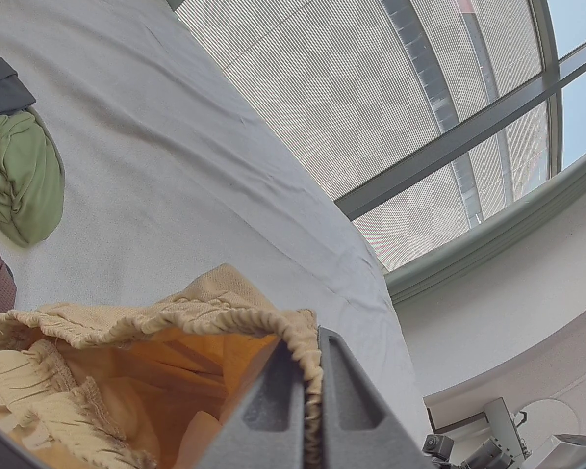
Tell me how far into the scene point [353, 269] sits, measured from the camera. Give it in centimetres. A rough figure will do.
It's roughly 103 centimetres from the lens.

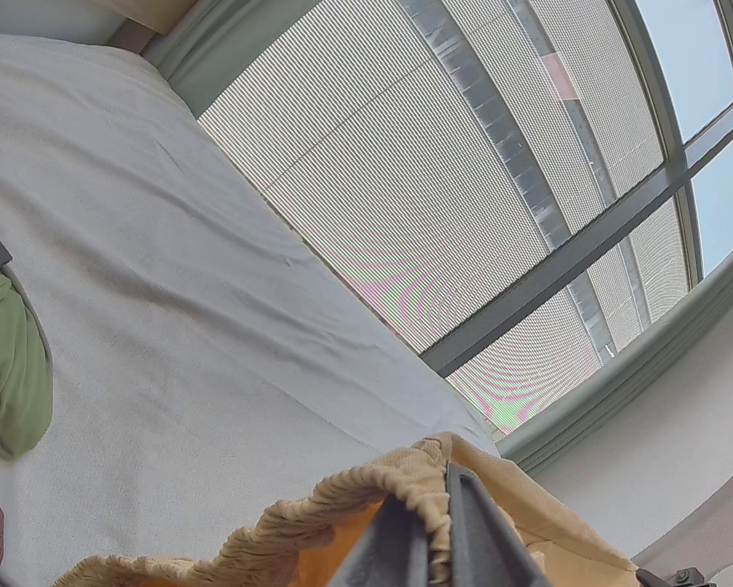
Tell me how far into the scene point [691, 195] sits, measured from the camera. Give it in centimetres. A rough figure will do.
It's roughly 123 centimetres from the lens.

